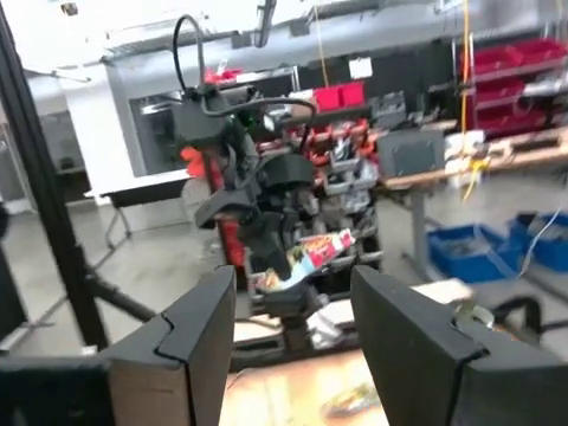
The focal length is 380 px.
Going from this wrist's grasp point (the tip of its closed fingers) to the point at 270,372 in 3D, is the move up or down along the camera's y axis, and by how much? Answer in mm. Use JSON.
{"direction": "down", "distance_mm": 269}

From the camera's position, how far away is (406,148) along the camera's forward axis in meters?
2.251

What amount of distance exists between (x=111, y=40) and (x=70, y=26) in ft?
1.587

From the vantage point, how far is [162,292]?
9.504 feet

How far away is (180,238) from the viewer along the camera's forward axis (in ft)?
13.777

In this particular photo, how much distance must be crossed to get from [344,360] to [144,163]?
4.753 m

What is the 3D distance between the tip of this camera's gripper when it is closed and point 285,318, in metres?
0.628

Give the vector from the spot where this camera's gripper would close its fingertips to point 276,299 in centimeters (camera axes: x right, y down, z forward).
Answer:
(-1.8, 13.5, 56.9)

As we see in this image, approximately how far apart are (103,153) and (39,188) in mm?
4780

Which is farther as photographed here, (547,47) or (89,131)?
(89,131)

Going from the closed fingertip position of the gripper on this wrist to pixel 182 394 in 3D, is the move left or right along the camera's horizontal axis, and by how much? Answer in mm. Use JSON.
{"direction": "left", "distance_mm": 17}

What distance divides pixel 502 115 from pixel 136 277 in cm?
428.6

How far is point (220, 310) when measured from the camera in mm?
79

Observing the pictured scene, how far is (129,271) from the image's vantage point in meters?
3.464

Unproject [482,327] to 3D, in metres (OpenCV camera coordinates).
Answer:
(0.036, 0.021, 0.071)

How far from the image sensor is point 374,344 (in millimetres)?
91

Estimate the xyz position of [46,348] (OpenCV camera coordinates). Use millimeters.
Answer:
(-1555, 888, 2381)

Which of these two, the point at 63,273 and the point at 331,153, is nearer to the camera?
the point at 63,273

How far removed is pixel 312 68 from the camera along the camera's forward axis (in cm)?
469.0

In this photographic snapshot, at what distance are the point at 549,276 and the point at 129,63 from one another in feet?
15.766

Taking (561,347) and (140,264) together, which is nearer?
(561,347)

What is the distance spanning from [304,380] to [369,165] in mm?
1771

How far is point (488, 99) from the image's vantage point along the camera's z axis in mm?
4426

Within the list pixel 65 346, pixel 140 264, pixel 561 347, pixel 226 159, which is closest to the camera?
pixel 226 159

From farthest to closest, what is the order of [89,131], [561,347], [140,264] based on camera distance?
[89,131]
[140,264]
[561,347]

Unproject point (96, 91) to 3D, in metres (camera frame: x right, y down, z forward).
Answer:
(-2.412, -1.558, 4.741)

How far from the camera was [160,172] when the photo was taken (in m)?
4.958
